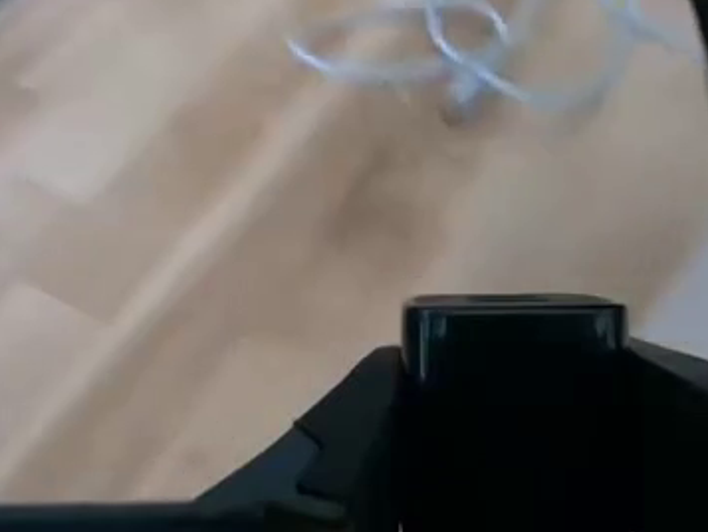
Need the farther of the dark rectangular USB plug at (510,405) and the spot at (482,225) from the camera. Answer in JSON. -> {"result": "spot at (482,225)"}
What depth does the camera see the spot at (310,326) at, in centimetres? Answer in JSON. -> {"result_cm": 21}
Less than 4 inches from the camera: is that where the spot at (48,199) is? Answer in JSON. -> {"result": false}
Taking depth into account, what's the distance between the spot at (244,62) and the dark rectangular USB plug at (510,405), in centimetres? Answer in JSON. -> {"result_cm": 25}
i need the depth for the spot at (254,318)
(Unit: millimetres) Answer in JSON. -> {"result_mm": 219}
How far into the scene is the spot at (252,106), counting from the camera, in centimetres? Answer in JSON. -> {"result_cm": 28}
